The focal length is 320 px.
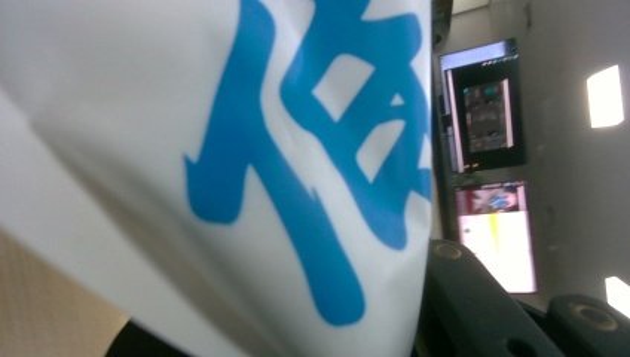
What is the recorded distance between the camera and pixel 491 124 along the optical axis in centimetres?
268.4

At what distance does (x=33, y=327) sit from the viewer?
0.12m

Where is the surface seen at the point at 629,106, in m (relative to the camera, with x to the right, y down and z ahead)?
(2.343, -0.535, 2.394)

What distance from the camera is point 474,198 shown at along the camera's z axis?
7.947 feet

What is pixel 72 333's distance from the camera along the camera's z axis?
0.13 meters

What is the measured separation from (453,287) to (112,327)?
0.508ft

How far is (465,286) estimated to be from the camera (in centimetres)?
6.5

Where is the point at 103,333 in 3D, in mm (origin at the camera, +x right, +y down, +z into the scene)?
(-95, 70, 144)

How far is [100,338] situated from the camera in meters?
0.14

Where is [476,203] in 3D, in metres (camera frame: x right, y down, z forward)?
(1.216, 0.186, 2.420)

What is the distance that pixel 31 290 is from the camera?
0.12 meters

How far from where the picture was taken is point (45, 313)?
0.412 feet

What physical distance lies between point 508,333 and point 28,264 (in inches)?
6.22

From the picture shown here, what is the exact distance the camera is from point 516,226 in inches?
94.64
